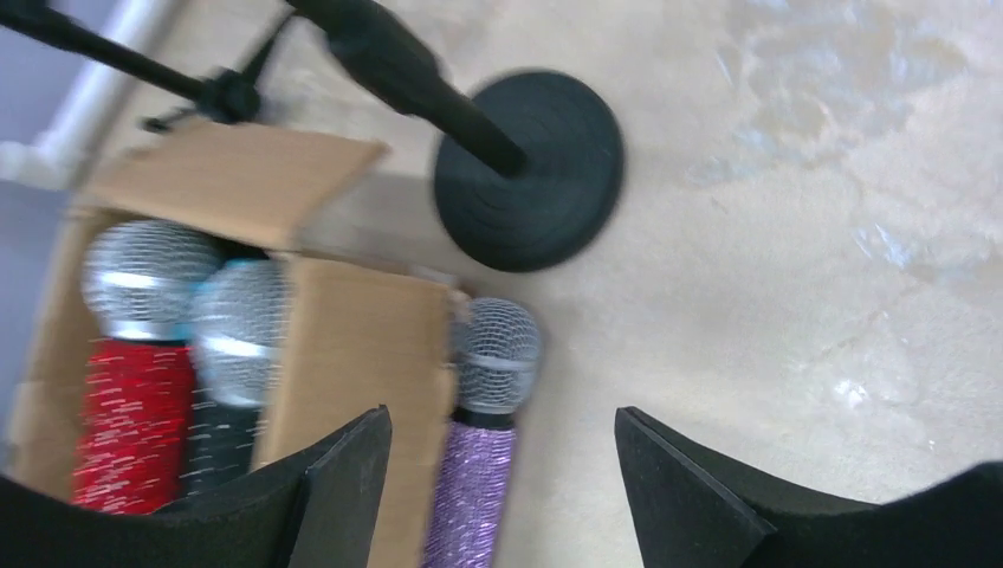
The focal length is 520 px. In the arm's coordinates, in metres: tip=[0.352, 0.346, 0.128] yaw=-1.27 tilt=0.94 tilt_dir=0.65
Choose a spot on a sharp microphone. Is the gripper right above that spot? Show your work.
Sharp microphone: pixel (499, 337)
Spot straight below the gripper: (606, 391)
Error right in the image ≈ -0.038 m
Error up in the image ≈ 0.026 m
Image right, in the arm's axes = (cos(yaw), sin(yaw)) = (cos(-1.27), sin(-1.27)) = (0.296, -0.955)
Image up, in the arm's axes = (-sin(yaw), cos(yaw)) = (0.955, 0.296)
Move = error right × image right + error up × image up = -0.038 × (0.296, -0.955) + 0.026 × (0.955, 0.296) = (0.014, 0.044) m
New position = tip + move = (0.352, 0.346) + (0.014, 0.044) = (0.366, 0.390) m
Distance to move = √(0.014² + 0.044²) = 0.046 m
Lined up (within 0.02 m)? 0.046 ≥ 0.02, so no
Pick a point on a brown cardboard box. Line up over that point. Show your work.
Brown cardboard box: pixel (234, 180)
Spot straight below the gripper: (606, 391)
Error right in the image ≈ -0.114 m
Error up in the image ≈ 0.087 m
Image right, in the arm's axes = (cos(yaw), sin(yaw)) = (cos(-1.27), sin(-1.27)) = (0.296, -0.955)
Image up, in the arm's axes = (-sin(yaw), cos(yaw)) = (0.955, 0.296)
Move = error right × image right + error up × image up = -0.114 × (0.296, -0.955) + 0.087 × (0.955, 0.296) = (0.049, 0.135) m
New position = tip + move = (0.352, 0.346) + (0.049, 0.135) = (0.401, 0.481) m
Distance to move = √(0.049² + 0.135²) = 0.144 m
Lined up before the move (within 0.02 m)? 0.144 ≥ 0.02, so no
